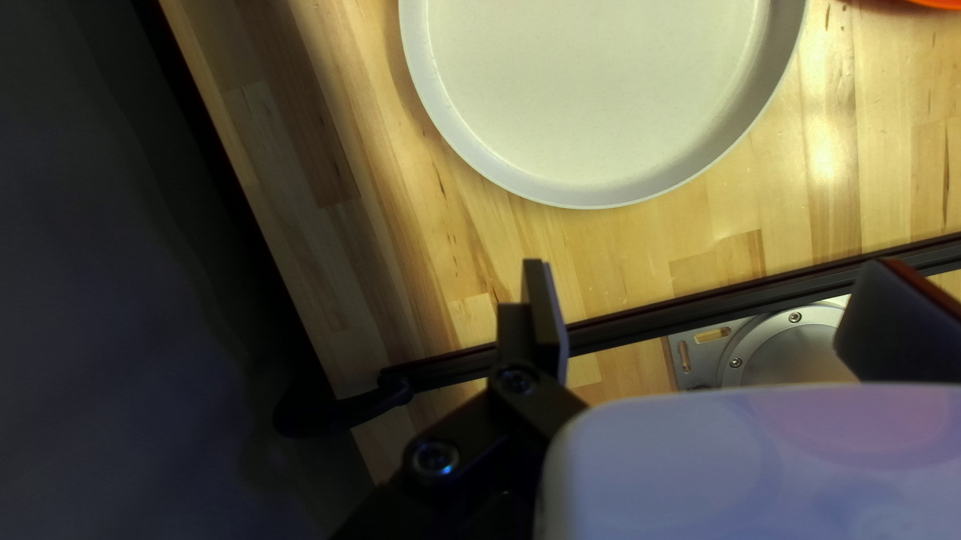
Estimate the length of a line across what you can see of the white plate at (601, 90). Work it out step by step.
True size ≈ 22.4 cm
Edge pixels: (423, 104), (767, 104)
Size in pixels = 767 − 423 = 344 px
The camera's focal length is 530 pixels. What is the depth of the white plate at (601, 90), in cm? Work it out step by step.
Depth = focal length × true size / size in pixels = 530 × 22.4 / 344 = 34.5 cm
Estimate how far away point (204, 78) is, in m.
0.367
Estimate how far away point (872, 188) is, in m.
0.381
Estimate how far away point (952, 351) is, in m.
0.113
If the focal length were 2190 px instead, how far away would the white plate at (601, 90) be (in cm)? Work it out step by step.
Depth = focal length × true size / size in pixels = 2190 × 22.4 / 344 = 142.6 cm
